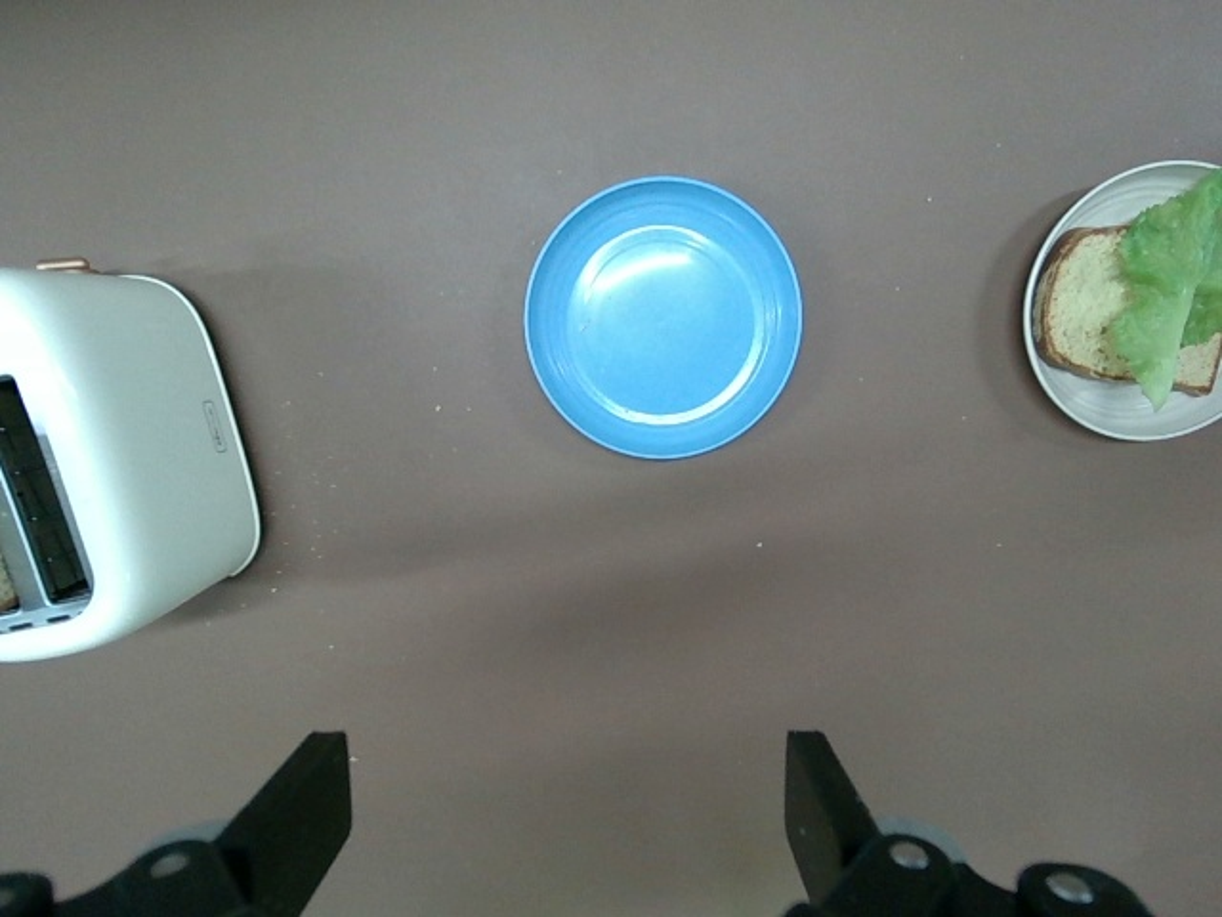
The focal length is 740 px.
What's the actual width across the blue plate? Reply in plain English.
The blue plate measures 198 mm across.

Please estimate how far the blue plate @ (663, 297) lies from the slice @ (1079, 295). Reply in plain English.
From the blue plate @ (663, 297) to the slice @ (1079, 295) it is 303 mm.

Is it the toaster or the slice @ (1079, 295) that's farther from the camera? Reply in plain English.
Of the toaster and the slice @ (1079, 295), the one sitting further away is the slice.

